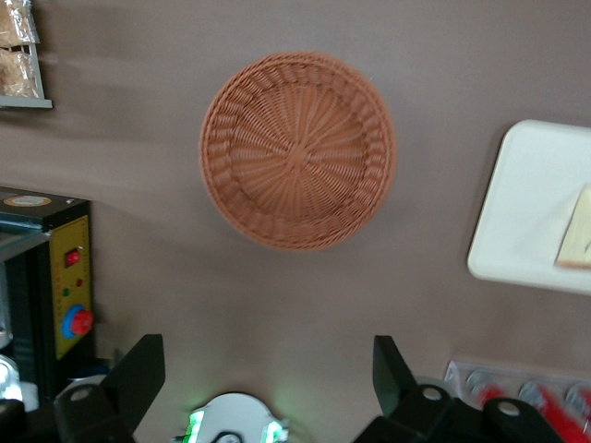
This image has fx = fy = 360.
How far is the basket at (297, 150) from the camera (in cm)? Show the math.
Physical size ~ 28.9 cm
Edges: (297, 53), (297, 250)
Size in pixels = 250 - 53 = 197 px
Distance = focal length * physical size / size in pixels = 360 * 28.9 / 197 = 52.8 cm
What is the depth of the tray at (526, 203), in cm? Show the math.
Physical size ~ 27.6 cm
Edges: (527, 285), (549, 123)
Size in pixels = sqrt((549 - 527)**2 + (285 - 123)**2) = 163 px
Distance = focal length * physical size / size in pixels = 360 * 27.6 / 163 = 61.0 cm
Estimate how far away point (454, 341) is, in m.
0.68
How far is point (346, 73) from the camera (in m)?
0.49
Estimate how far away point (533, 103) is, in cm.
54.7
